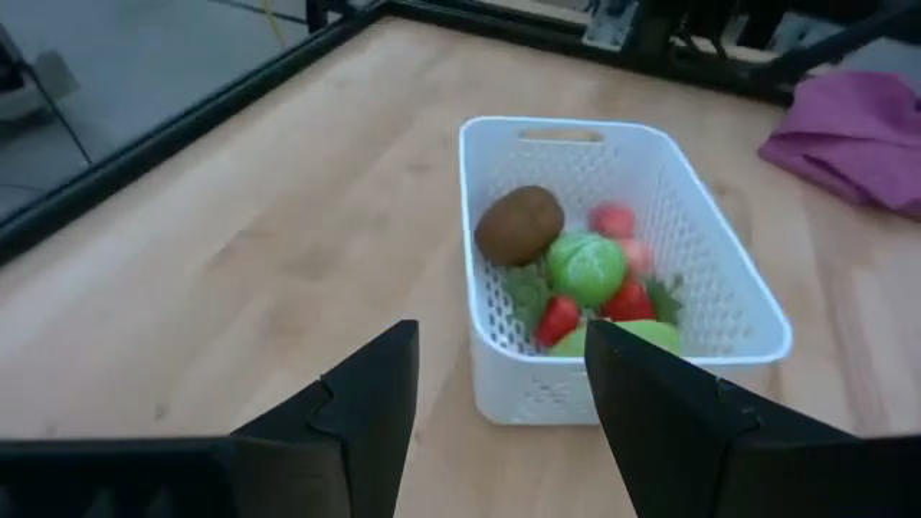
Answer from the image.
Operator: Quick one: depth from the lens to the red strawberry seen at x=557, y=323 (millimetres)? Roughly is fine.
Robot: 276
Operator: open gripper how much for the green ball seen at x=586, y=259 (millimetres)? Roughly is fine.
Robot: 48
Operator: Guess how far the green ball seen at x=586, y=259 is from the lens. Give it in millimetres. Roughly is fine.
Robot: 291
